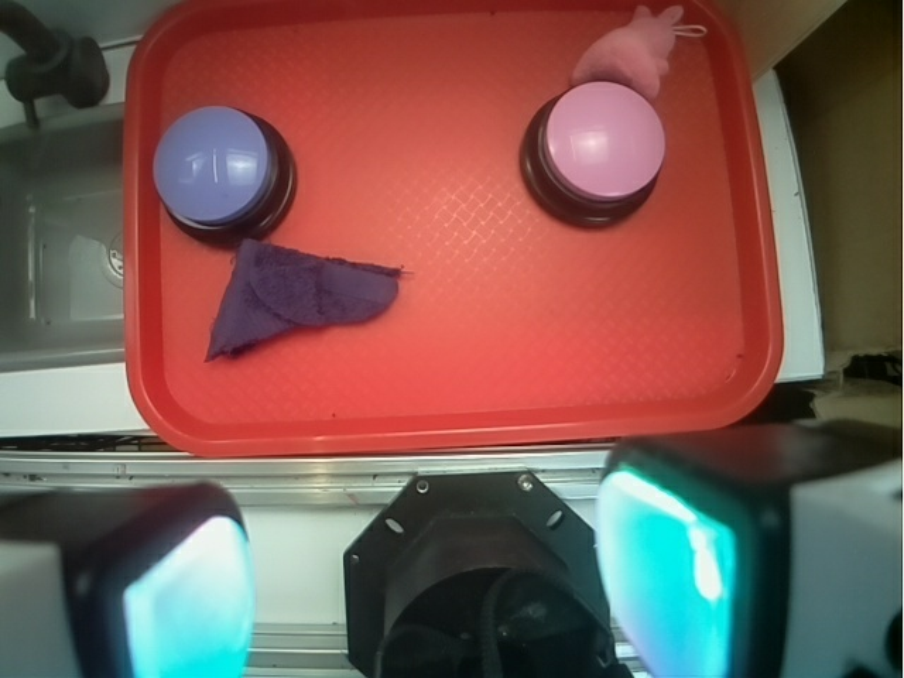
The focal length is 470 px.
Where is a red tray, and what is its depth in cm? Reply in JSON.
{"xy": [466, 355], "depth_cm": 28.7}
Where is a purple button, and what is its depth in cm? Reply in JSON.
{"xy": [216, 170], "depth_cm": 25.9}
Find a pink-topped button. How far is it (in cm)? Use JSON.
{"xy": [601, 141], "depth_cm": 25.6}
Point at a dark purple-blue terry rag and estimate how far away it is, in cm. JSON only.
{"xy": [293, 295], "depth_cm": 26.6}
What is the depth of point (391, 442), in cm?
27.7
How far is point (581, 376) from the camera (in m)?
0.286
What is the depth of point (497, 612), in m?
0.198
